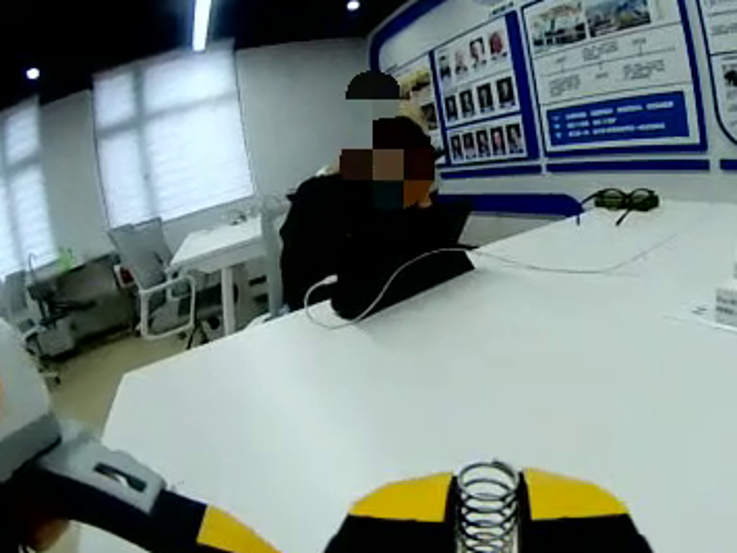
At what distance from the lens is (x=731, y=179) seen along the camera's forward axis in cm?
151.9

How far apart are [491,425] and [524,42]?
9.581 feet

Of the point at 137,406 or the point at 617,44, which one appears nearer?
the point at 137,406

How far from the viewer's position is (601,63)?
6.608 feet

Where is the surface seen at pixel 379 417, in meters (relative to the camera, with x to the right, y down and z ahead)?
(0.005, 0.114, 0.343)

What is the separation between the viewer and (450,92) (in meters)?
3.43

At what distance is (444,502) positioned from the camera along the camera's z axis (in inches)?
3.36

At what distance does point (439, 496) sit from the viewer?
89 mm

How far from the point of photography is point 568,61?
7.301 ft

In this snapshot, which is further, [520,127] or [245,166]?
[245,166]

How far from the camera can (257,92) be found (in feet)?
14.21

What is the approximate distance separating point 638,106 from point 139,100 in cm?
450.5

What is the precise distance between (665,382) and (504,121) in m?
3.06

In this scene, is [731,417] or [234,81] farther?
[234,81]

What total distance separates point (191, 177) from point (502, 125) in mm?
3098

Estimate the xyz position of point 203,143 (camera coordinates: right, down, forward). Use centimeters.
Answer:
(-179.3, -132.7, 421.3)

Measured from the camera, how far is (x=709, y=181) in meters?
1.65
